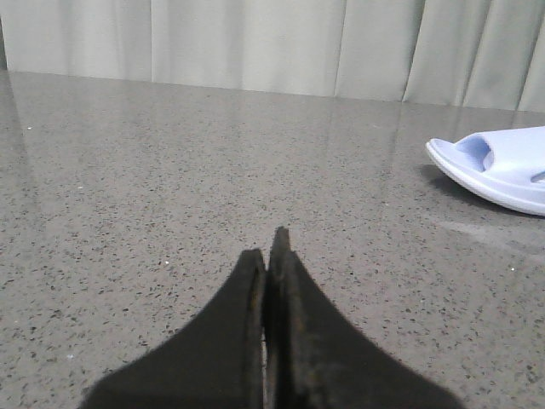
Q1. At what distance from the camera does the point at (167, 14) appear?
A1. around 27.0 inches

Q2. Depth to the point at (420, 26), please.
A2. around 26.3 inches

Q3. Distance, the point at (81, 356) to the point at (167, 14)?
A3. around 24.2 inches

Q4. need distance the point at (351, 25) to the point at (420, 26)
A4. around 4.3 inches

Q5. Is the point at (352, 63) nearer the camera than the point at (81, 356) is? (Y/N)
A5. N

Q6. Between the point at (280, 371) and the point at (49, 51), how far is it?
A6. around 30.8 inches

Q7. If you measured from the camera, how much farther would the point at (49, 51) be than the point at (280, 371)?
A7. around 24.8 inches

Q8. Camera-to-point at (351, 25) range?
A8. around 26.4 inches

